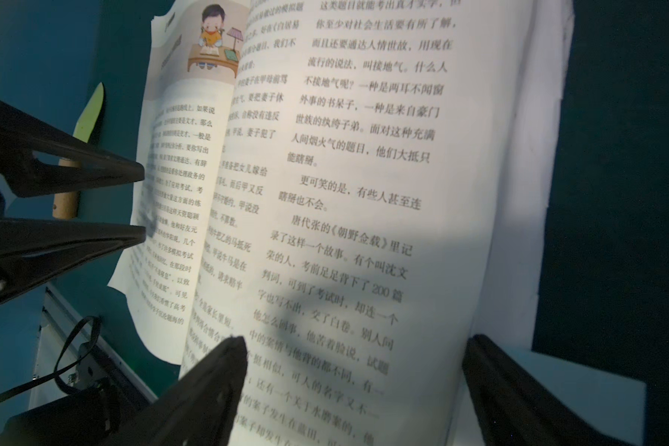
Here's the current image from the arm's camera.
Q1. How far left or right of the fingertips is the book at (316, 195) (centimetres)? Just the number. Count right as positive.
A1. -1.6

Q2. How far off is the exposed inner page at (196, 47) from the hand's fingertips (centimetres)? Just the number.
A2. 21.6

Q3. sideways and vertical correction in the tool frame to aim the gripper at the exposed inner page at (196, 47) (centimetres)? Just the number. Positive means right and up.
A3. [-11.3, 10.8]

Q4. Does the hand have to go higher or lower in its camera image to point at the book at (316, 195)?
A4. up

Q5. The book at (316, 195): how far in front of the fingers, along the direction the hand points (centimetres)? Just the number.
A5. 4.2

